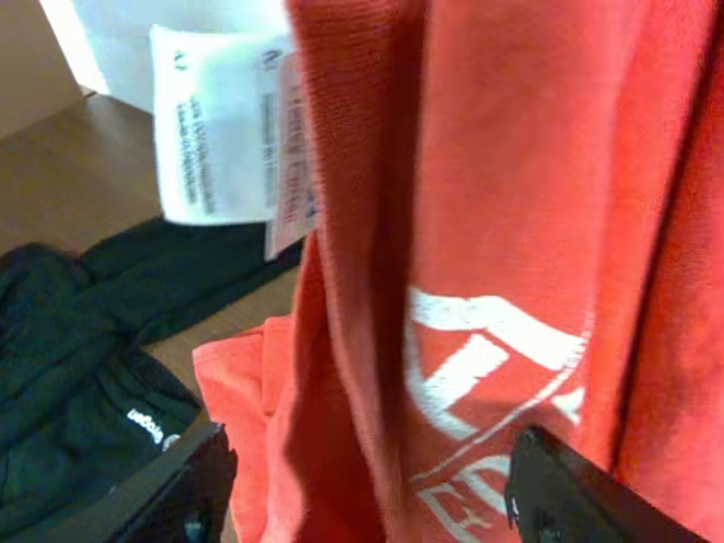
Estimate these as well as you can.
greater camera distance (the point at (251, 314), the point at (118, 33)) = point at (118, 33)
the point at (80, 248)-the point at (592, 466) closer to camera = point at (592, 466)
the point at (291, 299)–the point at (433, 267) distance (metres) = 0.457
